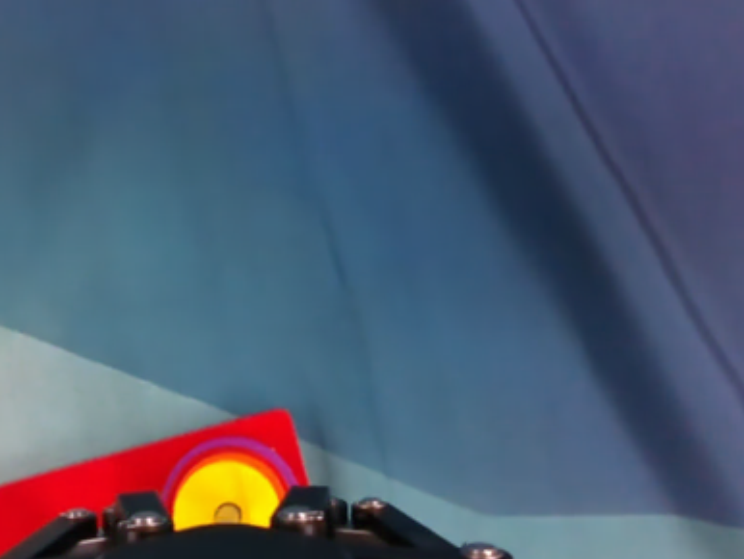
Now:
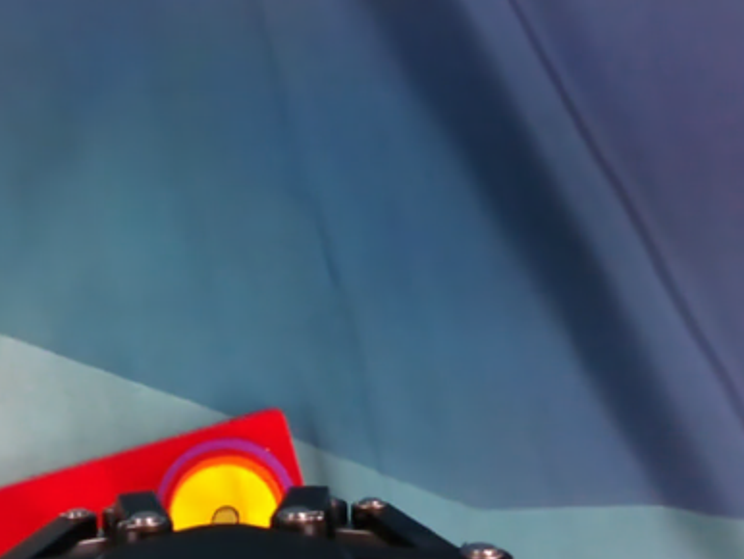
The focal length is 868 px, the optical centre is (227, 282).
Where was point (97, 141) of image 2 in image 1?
[109, 143]
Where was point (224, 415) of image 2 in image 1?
[230, 414]
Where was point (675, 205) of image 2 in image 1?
[688, 210]
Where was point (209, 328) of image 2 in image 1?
[216, 328]
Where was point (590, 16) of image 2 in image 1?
[602, 21]
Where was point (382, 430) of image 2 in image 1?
[389, 433]
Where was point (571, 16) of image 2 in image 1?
[583, 21]
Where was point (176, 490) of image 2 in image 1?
[180, 487]
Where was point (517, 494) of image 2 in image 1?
[525, 500]
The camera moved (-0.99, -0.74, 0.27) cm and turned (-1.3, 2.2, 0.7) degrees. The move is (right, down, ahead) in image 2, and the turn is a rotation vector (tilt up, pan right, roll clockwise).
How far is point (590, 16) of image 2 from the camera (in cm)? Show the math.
Match in image 1: (602, 21)
Lens distortion: small
Corrected for the turn = (602, 21) rotated by (1.3, -2.2, -0.7) degrees = (562, -1)
Disparity in x = 562 - 590 = -28 px
Pixels from centre = 562 - 227 = 335 px
Depth = (focal length × move right - pixels from centre × move ahead) / disparity = (868 × (-0.99) - 335 × 0.27) / (-28) = (-859.32 - 90.45) / (-28) = -949.77 / (-28) = 33.9 cm
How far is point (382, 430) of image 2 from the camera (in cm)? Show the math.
Match in image 1: (389, 433)
Lens distortion: small
Corrected for the turn = (389, 433) rotated by (1.3, -2.2, -0.7) degrees = (356, 410)
Disparity in x = 356 - 382 = -26 px
Pixels from centre = 356 - 227 = 129 px
Depth = (focal length × move right - pixels from centre × move ahead) / disparity = (868 × (-0.99) - 129 × 0.27) / (-26) = (-859.32 - 34.83) / (-26) = -894.15 / (-26) = 34.4 cm
